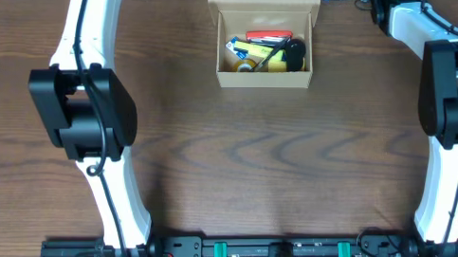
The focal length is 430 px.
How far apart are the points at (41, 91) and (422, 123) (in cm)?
48.5
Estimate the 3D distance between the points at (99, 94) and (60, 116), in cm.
6.2
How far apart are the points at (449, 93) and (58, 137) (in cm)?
49.2
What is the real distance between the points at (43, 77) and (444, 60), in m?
0.481
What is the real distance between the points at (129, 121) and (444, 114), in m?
0.403
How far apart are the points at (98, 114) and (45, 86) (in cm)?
6.3
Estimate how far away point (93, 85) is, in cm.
48.5
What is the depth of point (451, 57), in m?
0.549
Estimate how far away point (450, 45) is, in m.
0.556
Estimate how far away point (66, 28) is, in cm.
52.1
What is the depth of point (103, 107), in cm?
50.2
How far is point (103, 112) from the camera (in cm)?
50.6
